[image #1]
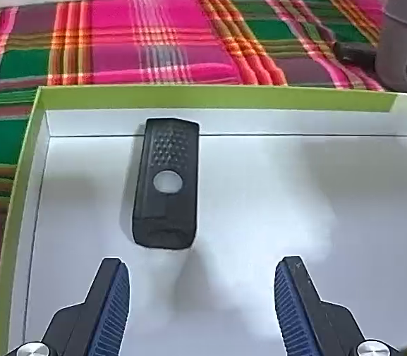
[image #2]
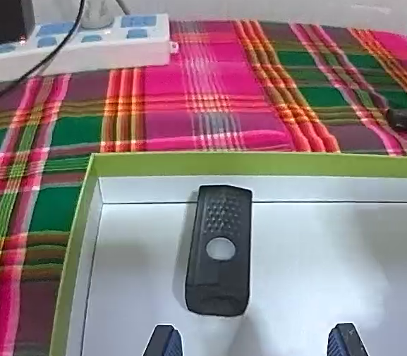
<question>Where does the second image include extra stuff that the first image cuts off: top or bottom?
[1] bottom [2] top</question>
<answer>[2] top</answer>
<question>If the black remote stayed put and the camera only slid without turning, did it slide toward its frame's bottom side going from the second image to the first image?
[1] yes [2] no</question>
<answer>[1] yes</answer>
